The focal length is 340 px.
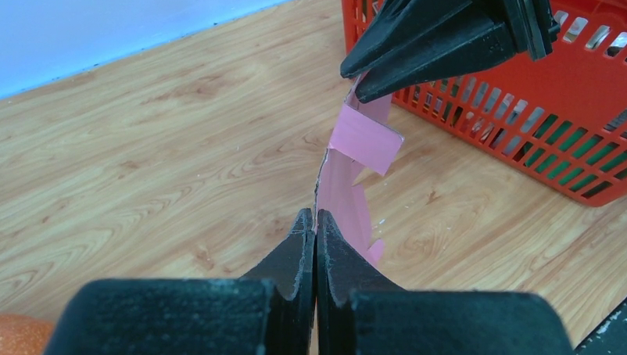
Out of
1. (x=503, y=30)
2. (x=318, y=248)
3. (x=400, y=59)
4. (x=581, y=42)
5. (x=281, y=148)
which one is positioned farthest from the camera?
(x=281, y=148)

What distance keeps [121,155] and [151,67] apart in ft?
0.618

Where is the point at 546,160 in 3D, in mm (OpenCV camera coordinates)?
(277, -20, 394)

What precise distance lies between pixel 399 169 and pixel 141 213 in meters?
0.332

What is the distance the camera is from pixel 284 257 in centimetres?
9.3

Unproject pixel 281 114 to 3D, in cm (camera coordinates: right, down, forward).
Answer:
(-4.7, -9.4, 50.6)

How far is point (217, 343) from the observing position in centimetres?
3.0

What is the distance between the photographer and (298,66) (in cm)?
56.9

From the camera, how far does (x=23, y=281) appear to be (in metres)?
0.371

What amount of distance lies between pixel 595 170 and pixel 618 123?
0.059 m

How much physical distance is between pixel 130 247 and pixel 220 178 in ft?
0.429

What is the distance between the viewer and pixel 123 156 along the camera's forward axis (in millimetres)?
466

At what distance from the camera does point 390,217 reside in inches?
16.03

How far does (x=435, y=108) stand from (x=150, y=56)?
486 millimetres

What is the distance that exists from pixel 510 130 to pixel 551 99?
0.217ft

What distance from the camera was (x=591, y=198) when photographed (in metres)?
0.388

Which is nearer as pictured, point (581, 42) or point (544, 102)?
point (581, 42)

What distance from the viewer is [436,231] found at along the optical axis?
1.297 feet

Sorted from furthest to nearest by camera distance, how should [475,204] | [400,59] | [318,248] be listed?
[475,204], [400,59], [318,248]

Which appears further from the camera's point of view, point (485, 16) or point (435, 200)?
point (435, 200)

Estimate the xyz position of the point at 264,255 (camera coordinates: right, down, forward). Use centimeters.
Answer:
(-5.5, 8.8, 38.3)

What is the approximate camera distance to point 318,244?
0.345ft

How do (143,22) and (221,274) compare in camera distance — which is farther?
(143,22)
